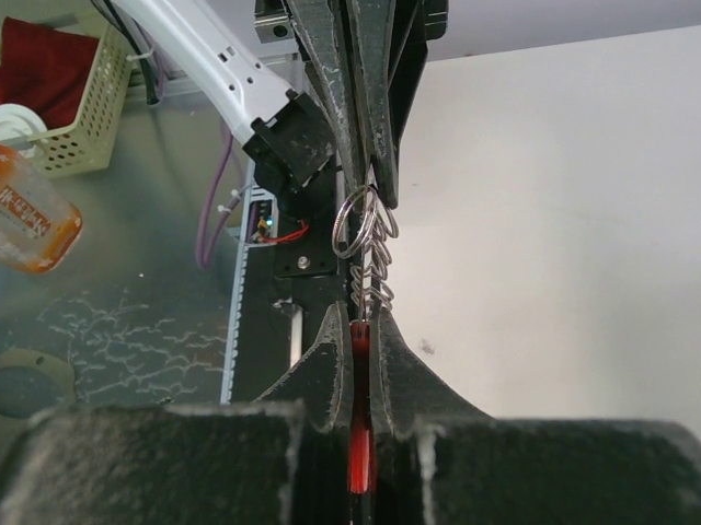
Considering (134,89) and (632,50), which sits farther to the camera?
(134,89)

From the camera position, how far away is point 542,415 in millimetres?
418

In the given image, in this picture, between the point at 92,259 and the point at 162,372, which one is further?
the point at 92,259

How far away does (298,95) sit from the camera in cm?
46.3

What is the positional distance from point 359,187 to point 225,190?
0.502 meters

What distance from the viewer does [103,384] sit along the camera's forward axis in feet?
1.640

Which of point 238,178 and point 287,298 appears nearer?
point 287,298

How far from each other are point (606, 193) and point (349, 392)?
1.765 feet

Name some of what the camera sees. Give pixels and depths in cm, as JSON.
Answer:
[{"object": "basket", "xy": [53, 89], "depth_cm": 72.0}]

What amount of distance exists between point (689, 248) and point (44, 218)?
0.711 meters

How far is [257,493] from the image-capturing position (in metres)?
0.030

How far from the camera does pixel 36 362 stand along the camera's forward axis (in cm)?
52.7

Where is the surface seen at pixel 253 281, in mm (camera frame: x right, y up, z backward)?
(-108, -21, -535)

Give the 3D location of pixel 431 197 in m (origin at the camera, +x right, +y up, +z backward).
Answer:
(0.097, 0.078, -0.564)

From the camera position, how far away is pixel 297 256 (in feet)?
1.766

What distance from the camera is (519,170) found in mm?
562

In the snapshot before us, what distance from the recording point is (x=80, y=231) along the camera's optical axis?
61.6 cm

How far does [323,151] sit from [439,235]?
0.539ft
